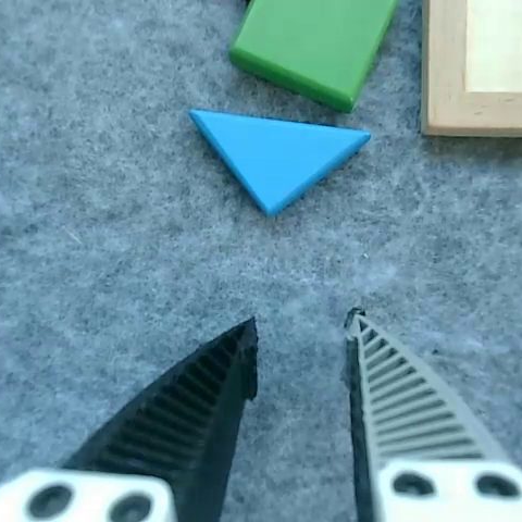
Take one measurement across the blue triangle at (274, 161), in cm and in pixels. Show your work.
Physical span: about 2.4 cm
Opposite edges: (268, 214), (280, 119)
Span in the image = sqrt((280 - 268)^2 + (214 - 119)^2) = 96 px
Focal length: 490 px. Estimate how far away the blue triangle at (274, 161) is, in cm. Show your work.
Depth = focal length * physical span / span in the image = 490 * 2.4 / 96 = 12.2 cm
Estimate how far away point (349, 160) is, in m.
0.130
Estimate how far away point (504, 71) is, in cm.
12.3
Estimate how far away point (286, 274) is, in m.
0.128
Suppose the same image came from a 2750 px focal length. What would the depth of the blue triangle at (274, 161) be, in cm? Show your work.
Depth = focal length * physical span / span in the image = 2750 * 2.4 / 96 = 68.8 cm
